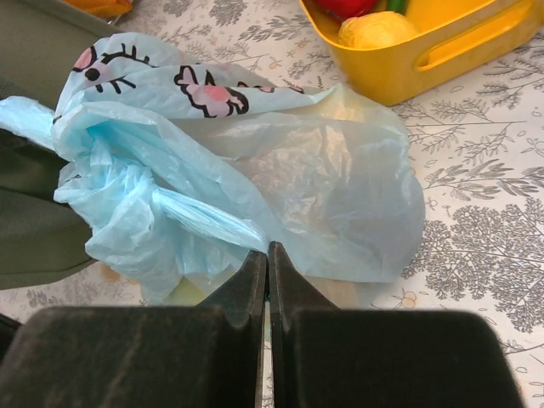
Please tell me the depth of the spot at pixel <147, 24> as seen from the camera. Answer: 51.4 cm
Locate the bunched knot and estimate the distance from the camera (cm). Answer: <110, 170>, 14.4 cm
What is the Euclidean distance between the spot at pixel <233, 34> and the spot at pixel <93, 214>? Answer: 37.9 cm
